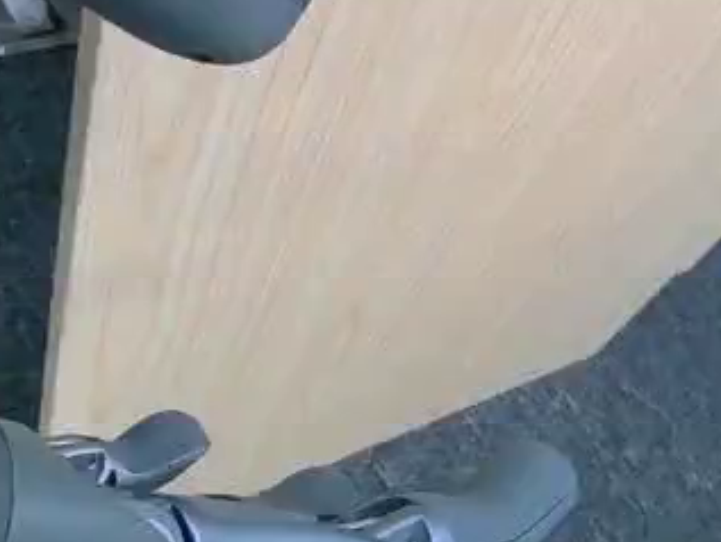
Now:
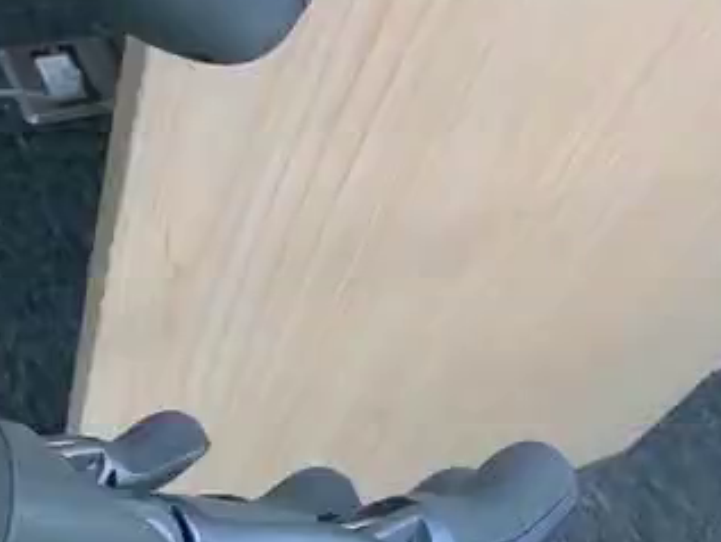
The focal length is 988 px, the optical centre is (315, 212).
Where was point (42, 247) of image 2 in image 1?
[14, 176]
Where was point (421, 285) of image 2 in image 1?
[388, 177]
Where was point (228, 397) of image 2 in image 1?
[204, 292]
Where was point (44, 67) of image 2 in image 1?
out of view
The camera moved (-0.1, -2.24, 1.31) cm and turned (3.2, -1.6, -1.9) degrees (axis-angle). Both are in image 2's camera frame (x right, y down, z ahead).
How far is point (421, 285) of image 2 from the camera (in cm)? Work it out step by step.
Match in image 1: (388, 177)
Lens distortion: small
Without the rotation = (388, 177) rotated by (-3.2, 1.6, 1.9) degrees = (416, 235)
Shift in y = 235 - 285 = -50 px
Pixels from centre = 235 - 212 = 23 px
Depth = (focal length × move down - pixels from centre × move ahead) / shift = (988 × (-2.24) - 23 × 1.31) / (-50) = (-2213.12 - 30.13) / (-50) = -2243.25 / (-50) = 44.9 cm
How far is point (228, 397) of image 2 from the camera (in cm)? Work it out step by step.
Match in image 1: (204, 292)
Lens distortion: small
Without the rotation = (204, 292) rotated by (-3.2, 1.6, 1.9) degrees = (228, 344)
Shift in y = 344 - 397 = -53 px
Pixels from centre = 344 - 212 = 132 px
Depth = (focal length × move down - pixels from centre × move ahead) / shift = (988 × (-2.24) - 132 × 1.31) / (-53) = (-2213.12 - 172.92) / (-53) = -2386.04 / (-53) = 45.0 cm
